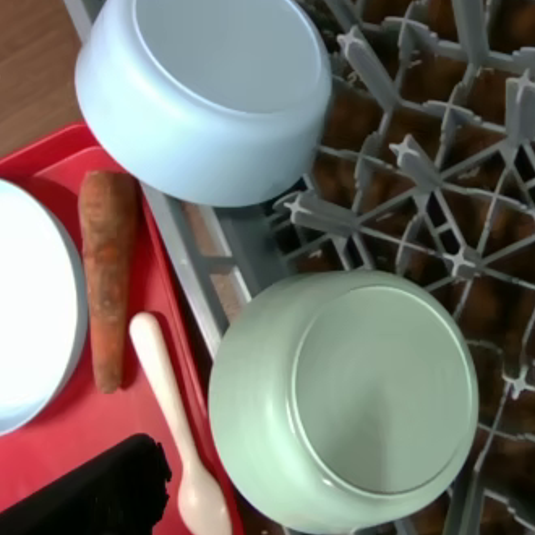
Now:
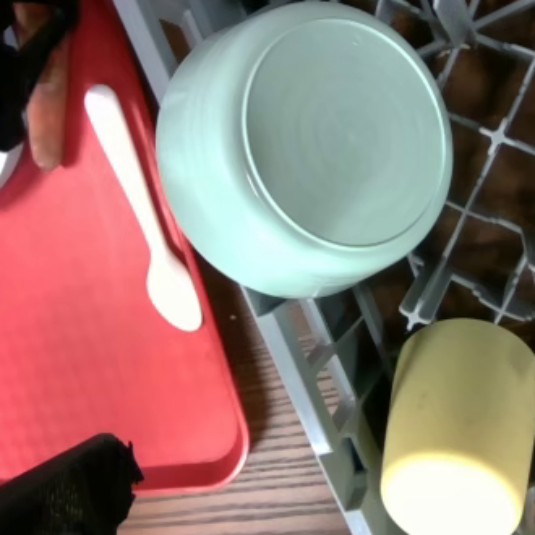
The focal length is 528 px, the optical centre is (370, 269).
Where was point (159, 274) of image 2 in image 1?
[191, 490]
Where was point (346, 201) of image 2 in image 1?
[385, 452]
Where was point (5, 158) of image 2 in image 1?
[52, 379]
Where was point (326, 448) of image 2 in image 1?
out of view
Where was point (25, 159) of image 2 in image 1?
[68, 378]
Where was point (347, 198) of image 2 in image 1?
[386, 448]
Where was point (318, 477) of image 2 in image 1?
out of view
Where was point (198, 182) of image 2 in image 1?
[249, 442]
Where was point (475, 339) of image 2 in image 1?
out of view
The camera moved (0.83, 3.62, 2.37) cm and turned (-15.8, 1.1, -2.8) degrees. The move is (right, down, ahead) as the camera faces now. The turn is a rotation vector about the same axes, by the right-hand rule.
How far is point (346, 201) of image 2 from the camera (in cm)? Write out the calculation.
Match in image 1: (385, 452)
Lens distortion: small
With the camera's turn undone = (385, 452) rotated by (15.8, -1.1, 2.8) degrees = (369, 300)
Disparity in y = 300 - 201 = 99 px
Pixels from centre = 300 - 269 = 31 px
Depth = (focal length * move down - pixels from centre * move ahead) / disparity = (528 * 3.62 - 31 * 2.37) / 99 = (1911.36 - 73.47) / 99 = 1837.89 / 99 = 18.6 cm
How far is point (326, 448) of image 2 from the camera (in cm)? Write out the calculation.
Match in image 1: out of view, so can't triangulate
Depth by eye ≈ 22.2 cm
